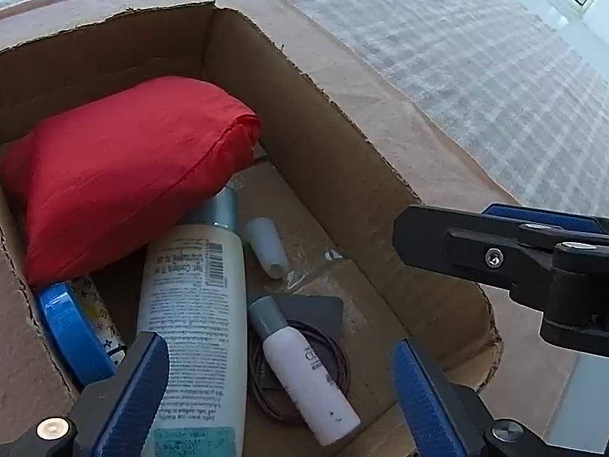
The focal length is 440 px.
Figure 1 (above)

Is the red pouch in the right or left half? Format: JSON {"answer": "left"}
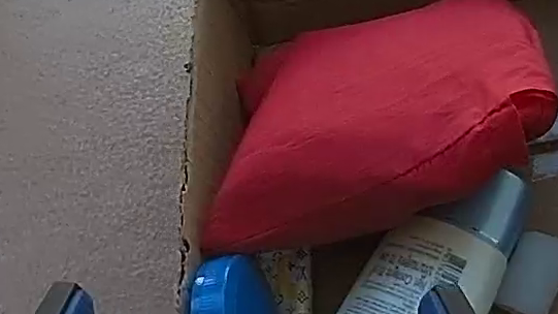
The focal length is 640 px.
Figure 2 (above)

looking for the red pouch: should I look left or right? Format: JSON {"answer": "right"}
